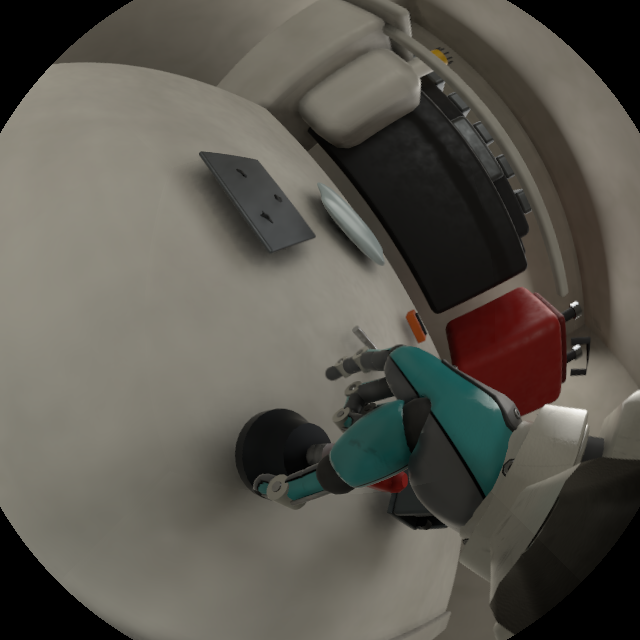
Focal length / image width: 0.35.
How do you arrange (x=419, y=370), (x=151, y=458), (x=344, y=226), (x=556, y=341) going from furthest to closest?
(x=556, y=341) > (x=344, y=226) > (x=151, y=458) > (x=419, y=370)

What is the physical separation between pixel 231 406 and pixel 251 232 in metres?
0.21

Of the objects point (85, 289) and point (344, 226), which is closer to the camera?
point (85, 289)

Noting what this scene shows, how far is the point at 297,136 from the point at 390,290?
114.4cm

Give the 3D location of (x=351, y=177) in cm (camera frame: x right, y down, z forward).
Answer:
(17.8, -80.6, 107.8)

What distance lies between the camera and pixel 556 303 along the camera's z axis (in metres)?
1.61

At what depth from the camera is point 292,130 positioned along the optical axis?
0.94 m

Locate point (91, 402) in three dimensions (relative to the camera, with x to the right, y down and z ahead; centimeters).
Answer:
(-14.2, 5.1, 7.9)

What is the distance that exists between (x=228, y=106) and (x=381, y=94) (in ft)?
2.24

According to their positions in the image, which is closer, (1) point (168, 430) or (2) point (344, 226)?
(1) point (168, 430)

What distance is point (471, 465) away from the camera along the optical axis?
0.099 ft

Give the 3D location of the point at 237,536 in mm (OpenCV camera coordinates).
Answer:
(-63, 164, 104)

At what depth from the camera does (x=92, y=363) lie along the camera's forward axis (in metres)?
0.09

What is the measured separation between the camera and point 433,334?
248.6 cm

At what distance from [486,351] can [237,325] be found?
1293 mm

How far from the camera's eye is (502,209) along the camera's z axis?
821 mm

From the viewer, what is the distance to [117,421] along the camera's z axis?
89 millimetres

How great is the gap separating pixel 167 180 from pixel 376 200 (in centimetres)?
114.5

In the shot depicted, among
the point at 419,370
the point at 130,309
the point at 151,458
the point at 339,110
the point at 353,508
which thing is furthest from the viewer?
the point at 339,110

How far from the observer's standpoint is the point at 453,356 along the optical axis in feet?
3.88

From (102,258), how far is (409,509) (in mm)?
388

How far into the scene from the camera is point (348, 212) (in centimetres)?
46.9

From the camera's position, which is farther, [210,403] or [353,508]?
[353,508]
